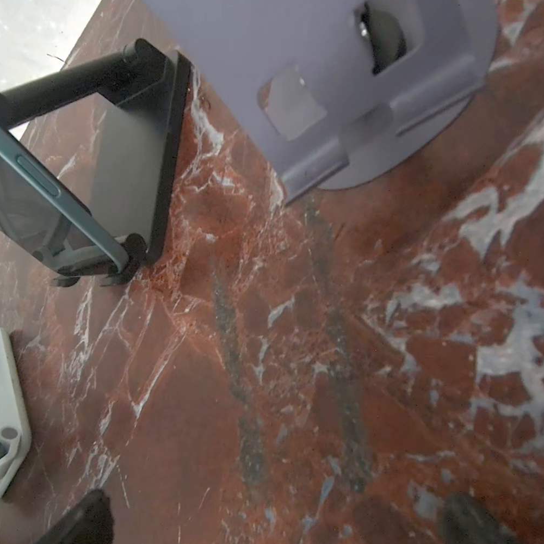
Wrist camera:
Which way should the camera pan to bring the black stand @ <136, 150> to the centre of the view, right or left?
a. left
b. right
a.
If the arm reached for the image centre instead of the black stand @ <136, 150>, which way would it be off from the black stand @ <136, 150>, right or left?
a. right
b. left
a.
